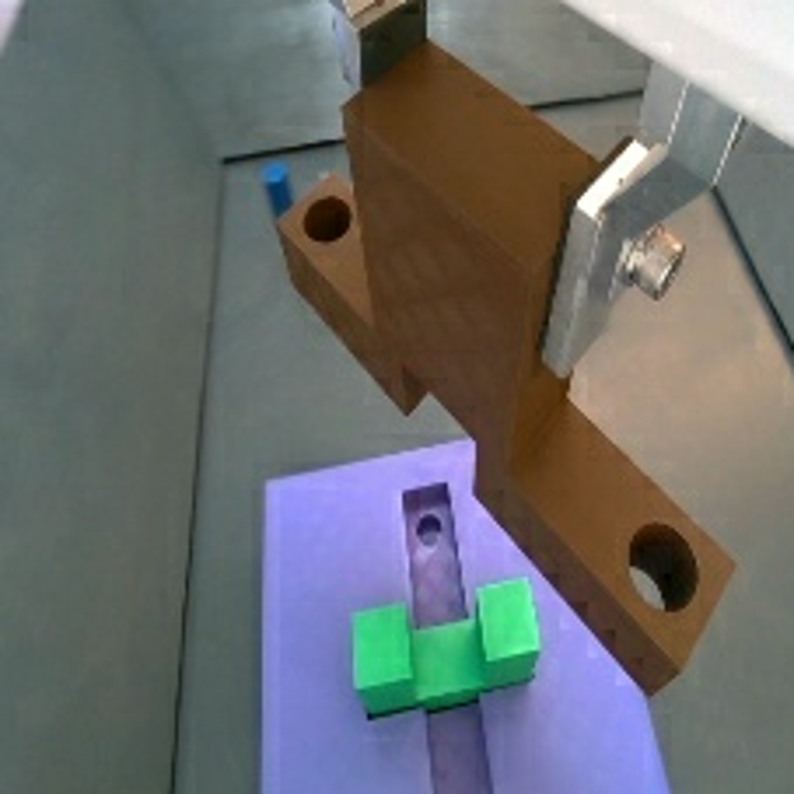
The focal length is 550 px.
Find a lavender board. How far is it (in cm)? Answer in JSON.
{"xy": [334, 536], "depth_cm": 38.1}
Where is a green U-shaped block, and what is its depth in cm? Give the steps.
Position in the image: (400, 666)
Edges: (354, 669), (536, 632)
Size in pixels = sqrt((536 - 354)**2 + (669 - 632)**2) = 186 px
Real size ~ 9.8 cm
Depth = focal length * real size / size in pixels = 550 * 9.8 / 186 = 29.0 cm
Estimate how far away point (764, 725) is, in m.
0.366
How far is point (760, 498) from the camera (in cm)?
43.8
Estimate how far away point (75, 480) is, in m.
0.383
